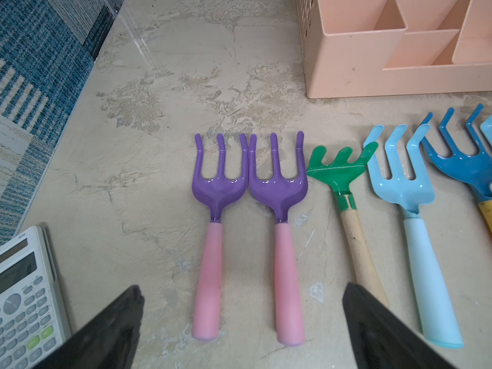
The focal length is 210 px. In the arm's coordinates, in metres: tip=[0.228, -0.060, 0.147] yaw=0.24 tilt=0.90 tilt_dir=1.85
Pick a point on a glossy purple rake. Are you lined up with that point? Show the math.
Glossy purple rake: pixel (217, 191)
Where the gripper would land if it went straight down: (255, 288)
Gap right in the image ≈ -0.044 m
Gap up in the image ≈ 0.101 m
Image right, in the arm's axes = (cos(yaw), sin(yaw)) = (cos(0.24), sin(0.24)) = (0.971, 0.238)
Image up, in the arm's axes = (-sin(yaw), cos(yaw)) = (-0.238, 0.971)
Move = gap right × image right + gap up × image up = -0.044 × (0.971, 0.238) + 0.101 × (-0.238, 0.971) = (-0.067, 0.088) m
New position = tip + move = (0.228, -0.060) + (-0.067, 0.088) = (0.161, 0.028) m
Distance to move = √((-0.067)² + 0.088²) = 0.111 m
Lined up (within 0.02 m)? 0.111 ≥ 0.02, so no
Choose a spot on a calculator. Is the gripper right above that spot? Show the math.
Calculator: pixel (25, 329)
Where the gripper would land if it went straight down: (255, 288)
Gap right in the image ≈ -0.234 m
Gap up in the image ≈ -0.035 m
Image right, in the arm's axes = (cos(yaw), sin(yaw)) = (cos(0.24), sin(0.24)) = (0.971, 0.238)
Image up, in the arm's axes = (-sin(yaw), cos(yaw)) = (-0.238, 0.971)
Move = gap right × image right + gap up × image up = -0.234 × (0.971, 0.238) + (-0.035) × (-0.238, 0.971) = (-0.219, -0.090) m
New position = tip + move = (0.228, -0.060) + (-0.219, -0.090) = (0.009, -0.150) m
Distance to move = √((-0.219)² + (-0.090)²) = 0.237 m
Lined up (within 0.02 m)? 0.237 ≥ 0.02, so no
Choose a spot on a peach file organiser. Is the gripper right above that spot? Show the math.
Peach file organiser: pixel (379, 46)
Where the gripper would land if it went straight down: (255, 288)
Gap right in the image ≈ 0.144 m
Gap up in the image ≈ 0.222 m
Image right, in the arm's axes = (cos(yaw), sin(yaw)) = (cos(0.24), sin(0.24)) = (0.971, 0.238)
Image up, in the arm's axes = (-sin(yaw), cos(yaw)) = (-0.238, 0.971)
Move = gap right × image right + gap up × image up = 0.144 × (0.971, 0.238) + 0.222 × (-0.238, 0.971) = (0.087, 0.250) m
New position = tip + move = (0.228, -0.060) + (0.087, 0.250) = (0.315, 0.190) m
Distance to move = √(0.087² + 0.250²) = 0.265 m
Lined up (within 0.02 m)? 0.265 ≥ 0.02, so no
